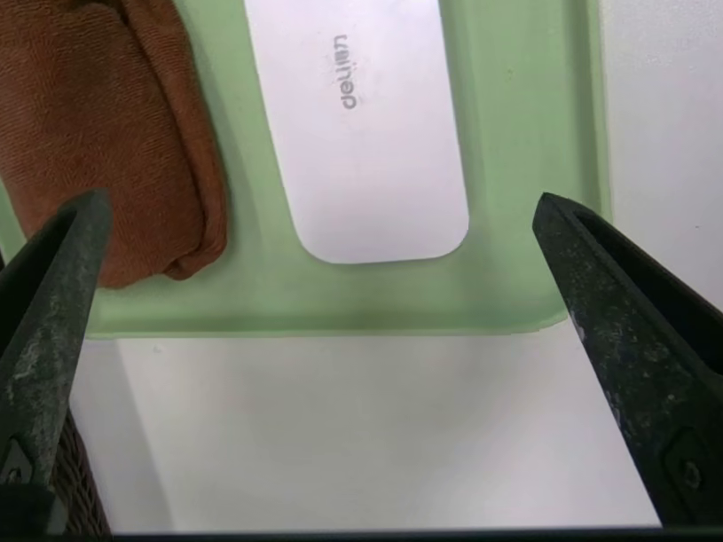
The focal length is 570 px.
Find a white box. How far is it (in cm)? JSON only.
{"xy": [363, 125], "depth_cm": 17.7}
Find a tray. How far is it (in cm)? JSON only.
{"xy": [514, 293], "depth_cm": 20.6}
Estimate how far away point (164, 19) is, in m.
0.212
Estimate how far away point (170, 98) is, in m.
0.213
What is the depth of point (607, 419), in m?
0.208
